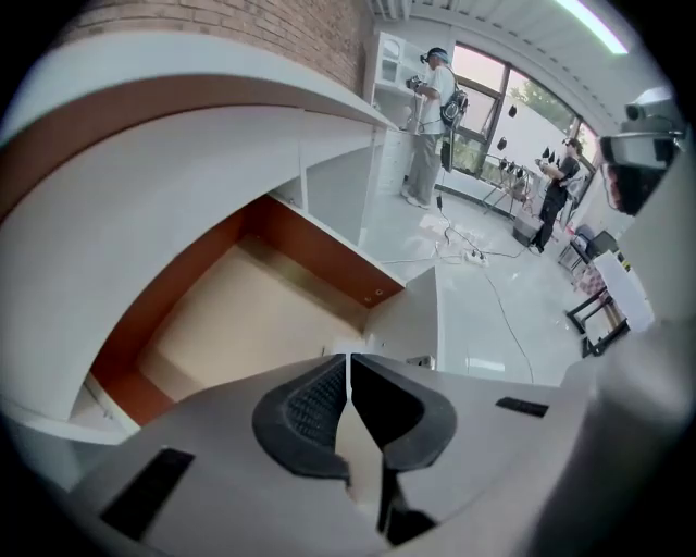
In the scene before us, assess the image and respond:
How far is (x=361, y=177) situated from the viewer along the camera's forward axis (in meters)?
0.615

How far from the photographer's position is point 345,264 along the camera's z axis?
242mm

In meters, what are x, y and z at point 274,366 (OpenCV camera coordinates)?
(-0.095, 0.114, 0.185)

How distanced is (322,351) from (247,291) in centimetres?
13.8

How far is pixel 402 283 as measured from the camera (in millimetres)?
234

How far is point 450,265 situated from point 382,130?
97.5 cm

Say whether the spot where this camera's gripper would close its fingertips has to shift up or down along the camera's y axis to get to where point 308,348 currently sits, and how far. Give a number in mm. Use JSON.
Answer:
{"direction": "down", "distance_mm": 46}

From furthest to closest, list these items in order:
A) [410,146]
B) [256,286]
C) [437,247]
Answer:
1. [410,146]
2. [437,247]
3. [256,286]

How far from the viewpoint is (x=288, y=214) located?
21.1 centimetres

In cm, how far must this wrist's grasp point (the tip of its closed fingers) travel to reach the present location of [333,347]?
13.3

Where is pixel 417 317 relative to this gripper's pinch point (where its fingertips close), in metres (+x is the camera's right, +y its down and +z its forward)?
(0.072, -0.006, 0.072)

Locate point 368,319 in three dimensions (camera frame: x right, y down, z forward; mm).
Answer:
(33, 71, 271)

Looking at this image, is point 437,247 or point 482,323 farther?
point 437,247

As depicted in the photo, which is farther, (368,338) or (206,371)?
(368,338)

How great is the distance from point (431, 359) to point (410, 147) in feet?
6.948

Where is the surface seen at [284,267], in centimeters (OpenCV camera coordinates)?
(-10.4, -1.7, 25.6)

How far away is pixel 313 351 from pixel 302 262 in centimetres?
14.0

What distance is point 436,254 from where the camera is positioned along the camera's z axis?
116.3cm

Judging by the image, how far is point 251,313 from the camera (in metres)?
0.203

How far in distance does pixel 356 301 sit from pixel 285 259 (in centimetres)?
14.0

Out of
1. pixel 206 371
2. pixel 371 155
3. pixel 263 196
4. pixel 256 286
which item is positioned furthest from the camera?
pixel 371 155

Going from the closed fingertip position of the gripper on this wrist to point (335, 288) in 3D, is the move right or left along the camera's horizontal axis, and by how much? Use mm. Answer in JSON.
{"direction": "left", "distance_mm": 31}

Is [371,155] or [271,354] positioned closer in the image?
[271,354]

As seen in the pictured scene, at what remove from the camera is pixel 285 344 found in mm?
205

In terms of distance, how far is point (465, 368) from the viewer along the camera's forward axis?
623 millimetres

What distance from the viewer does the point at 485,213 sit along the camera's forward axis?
208.3 cm

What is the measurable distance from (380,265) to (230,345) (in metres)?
0.227
